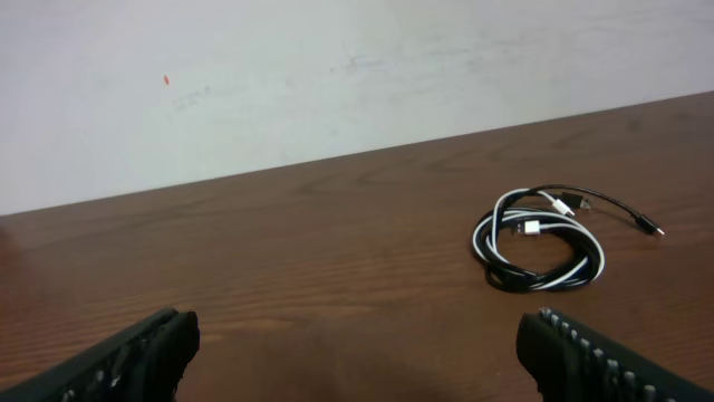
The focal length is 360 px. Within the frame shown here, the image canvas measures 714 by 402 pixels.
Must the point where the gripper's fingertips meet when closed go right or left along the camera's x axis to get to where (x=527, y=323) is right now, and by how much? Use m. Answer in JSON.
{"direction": "right", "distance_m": 0.043}

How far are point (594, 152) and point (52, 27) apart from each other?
0.770 m

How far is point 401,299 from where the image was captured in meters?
0.329

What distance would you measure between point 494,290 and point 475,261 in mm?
41

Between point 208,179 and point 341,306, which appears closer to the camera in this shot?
point 341,306

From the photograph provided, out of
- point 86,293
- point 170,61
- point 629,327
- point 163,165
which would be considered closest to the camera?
point 629,327

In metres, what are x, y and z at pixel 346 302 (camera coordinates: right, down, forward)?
(-0.012, 0.093, 0.335)

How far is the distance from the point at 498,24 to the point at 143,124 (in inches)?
22.41

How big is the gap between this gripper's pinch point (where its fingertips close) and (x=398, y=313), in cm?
23.2

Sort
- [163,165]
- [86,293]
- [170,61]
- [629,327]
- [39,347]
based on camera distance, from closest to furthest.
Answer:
[629,327]
[39,347]
[86,293]
[170,61]
[163,165]

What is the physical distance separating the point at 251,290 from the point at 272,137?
0.302 m

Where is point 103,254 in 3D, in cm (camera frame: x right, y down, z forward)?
(-32.9, 6.7, 46.0)

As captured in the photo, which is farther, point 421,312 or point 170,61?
point 170,61

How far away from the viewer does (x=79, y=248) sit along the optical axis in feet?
1.570

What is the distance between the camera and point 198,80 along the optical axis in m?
0.537

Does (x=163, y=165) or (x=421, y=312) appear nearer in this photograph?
(x=421, y=312)

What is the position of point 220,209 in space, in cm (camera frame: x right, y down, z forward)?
(-20.0, 1.1, 51.8)

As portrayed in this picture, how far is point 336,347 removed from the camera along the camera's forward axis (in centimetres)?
29.3

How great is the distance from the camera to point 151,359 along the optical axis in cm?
7.4

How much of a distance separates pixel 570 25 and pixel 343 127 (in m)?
0.397

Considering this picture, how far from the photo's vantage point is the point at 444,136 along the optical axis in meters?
0.633

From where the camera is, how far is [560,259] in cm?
34.5

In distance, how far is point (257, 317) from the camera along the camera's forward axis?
333 mm

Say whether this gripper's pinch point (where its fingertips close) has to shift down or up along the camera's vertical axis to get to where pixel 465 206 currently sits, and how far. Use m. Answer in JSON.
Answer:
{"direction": "up", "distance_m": 0.028}

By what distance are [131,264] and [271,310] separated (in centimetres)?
21.6

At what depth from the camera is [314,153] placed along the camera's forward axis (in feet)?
2.019

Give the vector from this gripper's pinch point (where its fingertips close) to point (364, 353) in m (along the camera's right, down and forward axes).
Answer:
(0.004, 0.086, 0.191)
